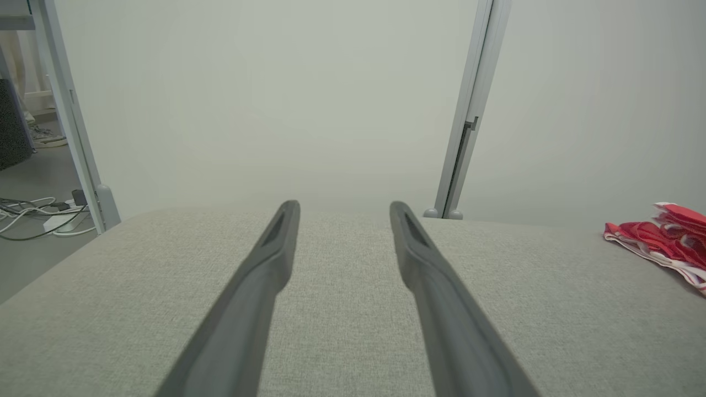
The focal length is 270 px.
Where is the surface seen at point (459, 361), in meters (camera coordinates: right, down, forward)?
(0.023, 0.036, 0.056)

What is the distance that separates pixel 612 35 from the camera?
0.58m

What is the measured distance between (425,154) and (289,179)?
1.233 feet

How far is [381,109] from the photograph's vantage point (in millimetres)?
668

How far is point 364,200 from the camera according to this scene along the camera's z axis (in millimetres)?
774

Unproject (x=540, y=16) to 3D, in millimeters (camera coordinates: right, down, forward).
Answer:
(412, -382, 570)

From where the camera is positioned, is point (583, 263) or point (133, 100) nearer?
point (583, 263)

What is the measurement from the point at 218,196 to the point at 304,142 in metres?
0.31

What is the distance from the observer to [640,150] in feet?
2.23

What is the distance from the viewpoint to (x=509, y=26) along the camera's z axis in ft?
1.91

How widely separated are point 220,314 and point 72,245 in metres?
1.35

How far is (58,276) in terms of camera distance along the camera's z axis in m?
0.30

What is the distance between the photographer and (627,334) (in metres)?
0.26

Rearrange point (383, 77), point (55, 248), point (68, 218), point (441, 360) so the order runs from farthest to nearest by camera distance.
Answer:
point (68, 218)
point (55, 248)
point (383, 77)
point (441, 360)

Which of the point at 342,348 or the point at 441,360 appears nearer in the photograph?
the point at 441,360

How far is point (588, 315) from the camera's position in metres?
0.28

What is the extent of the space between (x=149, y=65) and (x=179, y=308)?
65.7cm
